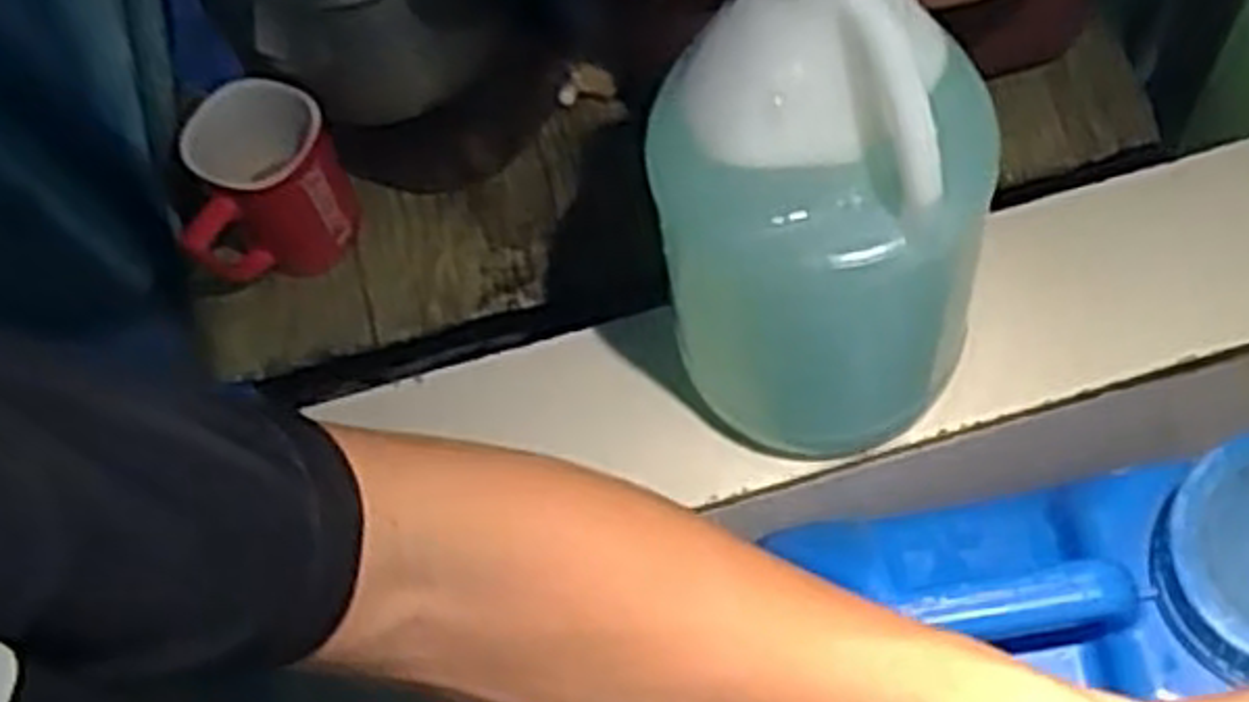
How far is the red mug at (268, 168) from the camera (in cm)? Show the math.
Opposite edges: (248, 77), (248, 283)
Actual span: about 12.1 cm
Span in the image = 283 - 77 = 206 px
Focal length: about 1360 px
Depth = focal length * actual span / span in the image = 1360 * 12.1 / 206 = 79.9 cm
